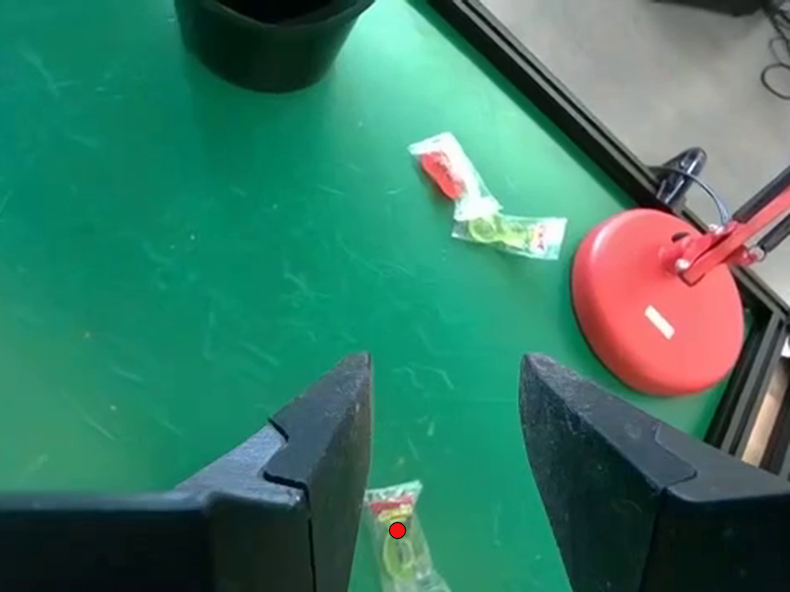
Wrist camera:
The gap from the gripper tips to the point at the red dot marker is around 22 cm.
